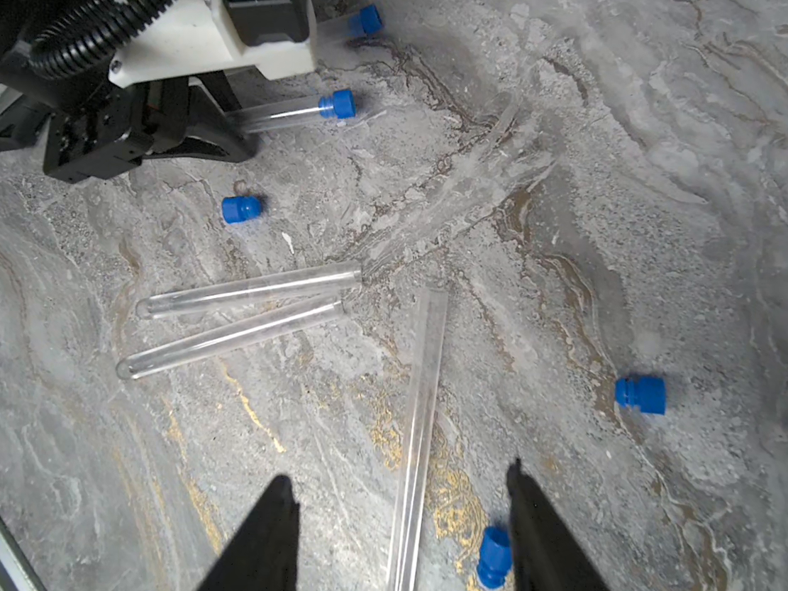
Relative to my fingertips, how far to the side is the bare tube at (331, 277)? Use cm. Looks like 4.8 cm left.
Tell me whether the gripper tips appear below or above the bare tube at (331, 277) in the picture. The gripper tips appear below the bare tube at (331, 277) in the picture.
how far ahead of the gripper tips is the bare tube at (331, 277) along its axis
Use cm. 18.1 cm.
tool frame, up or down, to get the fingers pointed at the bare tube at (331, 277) It's down.
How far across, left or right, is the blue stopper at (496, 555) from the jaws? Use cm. Around 4.0 cm right.
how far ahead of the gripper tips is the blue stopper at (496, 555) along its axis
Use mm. About 73 mm along the axis.
